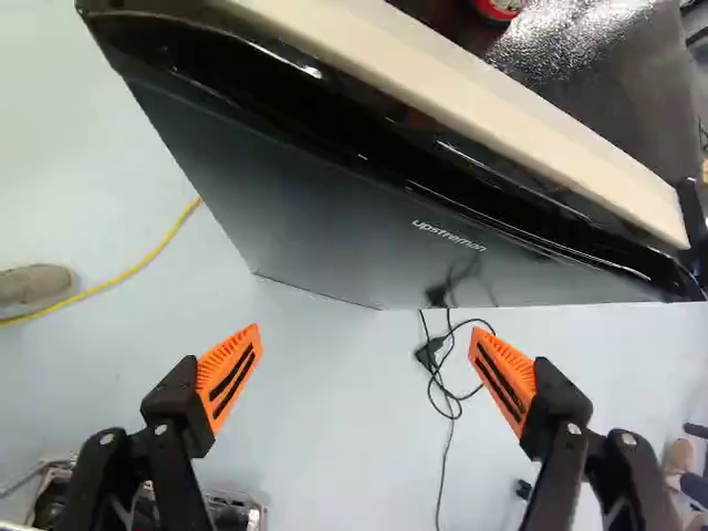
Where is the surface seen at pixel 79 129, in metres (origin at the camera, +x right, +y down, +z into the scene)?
(-0.844, -0.428, 0.754)

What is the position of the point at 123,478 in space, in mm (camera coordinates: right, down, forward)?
(-94, 80, 99)

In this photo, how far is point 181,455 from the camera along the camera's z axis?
0.095 meters

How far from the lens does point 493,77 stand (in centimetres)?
17.5

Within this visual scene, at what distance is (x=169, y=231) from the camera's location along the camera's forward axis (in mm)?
795

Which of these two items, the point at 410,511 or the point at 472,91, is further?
the point at 410,511

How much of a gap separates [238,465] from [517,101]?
1.020 m

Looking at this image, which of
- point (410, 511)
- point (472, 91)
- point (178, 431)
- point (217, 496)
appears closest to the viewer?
point (178, 431)

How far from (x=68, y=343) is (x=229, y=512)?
2.041ft

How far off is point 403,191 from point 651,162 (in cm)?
23.4

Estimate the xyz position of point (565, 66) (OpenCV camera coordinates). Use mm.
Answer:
(166, -171, 212)

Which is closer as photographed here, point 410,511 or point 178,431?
point 178,431

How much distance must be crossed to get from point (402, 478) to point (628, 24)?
1.188 metres

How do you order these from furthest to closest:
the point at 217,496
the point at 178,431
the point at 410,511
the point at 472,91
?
1. the point at 410,511
2. the point at 217,496
3. the point at 472,91
4. the point at 178,431

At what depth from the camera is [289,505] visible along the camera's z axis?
798 mm

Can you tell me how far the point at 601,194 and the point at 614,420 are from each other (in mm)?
1713

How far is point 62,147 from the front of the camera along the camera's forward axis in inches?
28.95

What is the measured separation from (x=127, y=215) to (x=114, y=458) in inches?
36.78

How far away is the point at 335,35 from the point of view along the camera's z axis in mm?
141

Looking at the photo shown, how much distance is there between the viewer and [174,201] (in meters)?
0.810

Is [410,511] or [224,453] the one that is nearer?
[224,453]

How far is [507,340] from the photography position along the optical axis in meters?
1.135

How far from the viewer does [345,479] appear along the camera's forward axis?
86.0cm
